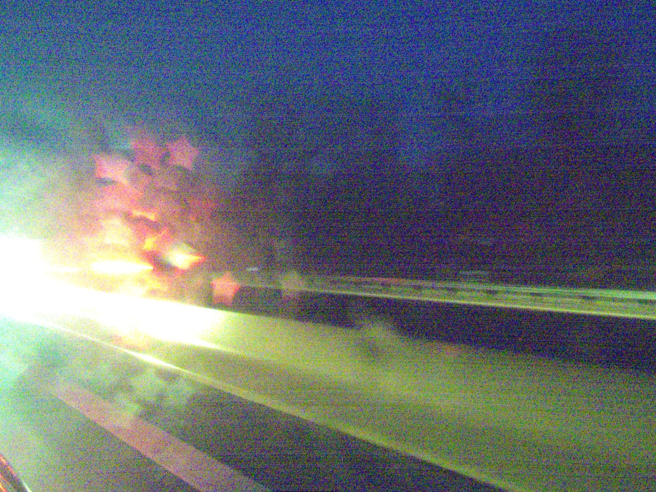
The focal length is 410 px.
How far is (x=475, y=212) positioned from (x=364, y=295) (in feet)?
125

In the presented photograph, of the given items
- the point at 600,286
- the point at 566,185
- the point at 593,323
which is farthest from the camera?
the point at 566,185

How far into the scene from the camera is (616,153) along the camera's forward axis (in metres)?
21.8

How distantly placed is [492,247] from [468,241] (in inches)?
82.3

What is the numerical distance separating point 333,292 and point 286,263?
5214 cm

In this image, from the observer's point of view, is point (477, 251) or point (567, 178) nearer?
point (567, 178)

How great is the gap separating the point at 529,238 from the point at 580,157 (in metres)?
5.52

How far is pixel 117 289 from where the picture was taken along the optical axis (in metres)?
7.96

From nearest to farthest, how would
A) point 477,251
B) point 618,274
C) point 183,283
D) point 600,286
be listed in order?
point 183,283 → point 600,286 → point 618,274 → point 477,251

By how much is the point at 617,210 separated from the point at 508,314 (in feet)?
77.8

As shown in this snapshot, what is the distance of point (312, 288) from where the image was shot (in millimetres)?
6077

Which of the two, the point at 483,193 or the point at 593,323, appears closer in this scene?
the point at 593,323

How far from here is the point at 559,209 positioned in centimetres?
2568

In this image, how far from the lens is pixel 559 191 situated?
83.3 feet

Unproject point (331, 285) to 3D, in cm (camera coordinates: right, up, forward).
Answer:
(5, -56, 587)

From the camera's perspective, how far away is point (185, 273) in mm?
8242

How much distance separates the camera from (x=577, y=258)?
2868 centimetres

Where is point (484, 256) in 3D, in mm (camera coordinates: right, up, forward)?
(15040, -1013, 40414)

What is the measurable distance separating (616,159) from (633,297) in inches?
321

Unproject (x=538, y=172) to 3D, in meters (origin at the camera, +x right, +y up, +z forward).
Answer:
(13.12, 4.44, 26.27)

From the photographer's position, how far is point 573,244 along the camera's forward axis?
28632 mm

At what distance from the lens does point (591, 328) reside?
12.2ft

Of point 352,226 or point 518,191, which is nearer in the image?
point 518,191
